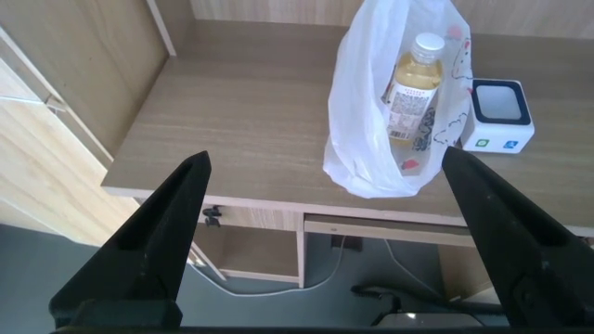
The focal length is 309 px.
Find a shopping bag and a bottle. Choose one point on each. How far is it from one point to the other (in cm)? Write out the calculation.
Shopping bag: pixel (357, 138), depth ≈ 37.1 cm
Bottle: pixel (415, 88), depth ≈ 40.8 cm
Difference across the image ≈ 11.1 cm
Depth difference = 40.8 - 37.1 = 3.7 cm
Straight-line distance = sqrt(difference across the image^2 + depth difference^2) = sqrt(11.1^2 + 3.7^2) = 11.7 cm
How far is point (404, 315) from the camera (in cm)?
96.3
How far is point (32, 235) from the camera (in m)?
1.19
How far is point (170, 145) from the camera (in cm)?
49.8
